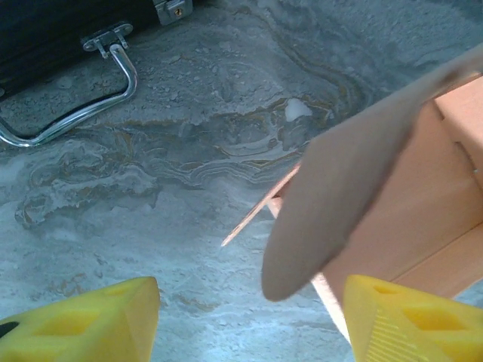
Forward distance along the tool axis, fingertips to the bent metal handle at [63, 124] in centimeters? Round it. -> 14
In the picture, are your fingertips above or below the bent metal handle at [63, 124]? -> below
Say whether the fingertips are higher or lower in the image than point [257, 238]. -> lower
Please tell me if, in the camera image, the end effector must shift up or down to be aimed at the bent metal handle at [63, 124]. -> up
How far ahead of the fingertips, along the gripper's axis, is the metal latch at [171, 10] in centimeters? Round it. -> 16
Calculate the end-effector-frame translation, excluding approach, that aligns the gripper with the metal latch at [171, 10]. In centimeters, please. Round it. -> left 5 / up 9
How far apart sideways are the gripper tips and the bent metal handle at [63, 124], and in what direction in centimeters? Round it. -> left 13
